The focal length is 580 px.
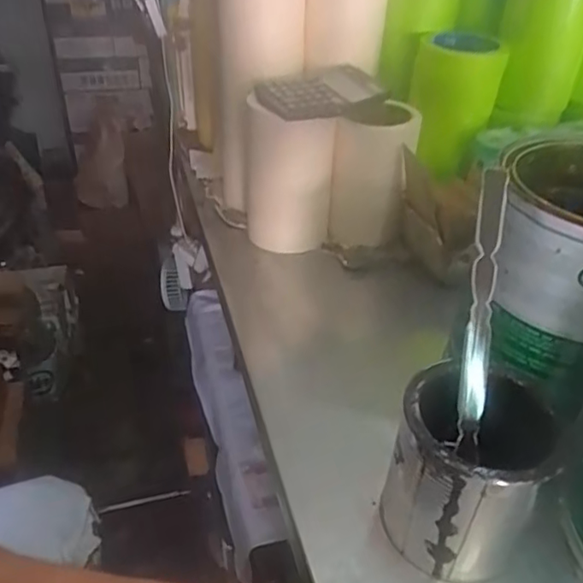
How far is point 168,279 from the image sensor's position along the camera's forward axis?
1111 millimetres

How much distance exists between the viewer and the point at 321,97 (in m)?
0.584

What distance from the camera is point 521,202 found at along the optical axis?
1.297 feet

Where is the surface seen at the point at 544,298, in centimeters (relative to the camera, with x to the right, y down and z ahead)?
(17.3, 0.5, 40.0)

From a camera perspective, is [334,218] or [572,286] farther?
[334,218]

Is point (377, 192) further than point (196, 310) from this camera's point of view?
No

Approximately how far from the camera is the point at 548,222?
1.253 ft

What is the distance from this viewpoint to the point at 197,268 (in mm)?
1032

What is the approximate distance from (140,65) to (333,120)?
161.8 cm

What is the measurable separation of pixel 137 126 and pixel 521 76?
6.075 ft

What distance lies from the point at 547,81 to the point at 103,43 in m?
1.830

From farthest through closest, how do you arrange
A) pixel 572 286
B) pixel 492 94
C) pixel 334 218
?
pixel 334 218 > pixel 492 94 > pixel 572 286

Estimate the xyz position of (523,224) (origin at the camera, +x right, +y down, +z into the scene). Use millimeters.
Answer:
(159, -46, 402)

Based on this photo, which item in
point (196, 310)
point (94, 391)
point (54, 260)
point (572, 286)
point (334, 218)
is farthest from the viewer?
point (54, 260)

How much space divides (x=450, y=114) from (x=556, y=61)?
0.139 metres

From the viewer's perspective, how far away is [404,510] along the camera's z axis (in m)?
0.382

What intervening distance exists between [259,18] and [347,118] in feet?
0.588

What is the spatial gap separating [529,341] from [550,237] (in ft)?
0.274

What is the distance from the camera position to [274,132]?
596 mm

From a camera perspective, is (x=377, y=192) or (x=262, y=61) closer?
(x=377, y=192)

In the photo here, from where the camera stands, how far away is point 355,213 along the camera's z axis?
71.0cm

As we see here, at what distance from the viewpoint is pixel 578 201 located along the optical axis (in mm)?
467

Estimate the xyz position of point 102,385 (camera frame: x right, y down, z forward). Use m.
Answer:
(-0.570, 0.285, 1.746)
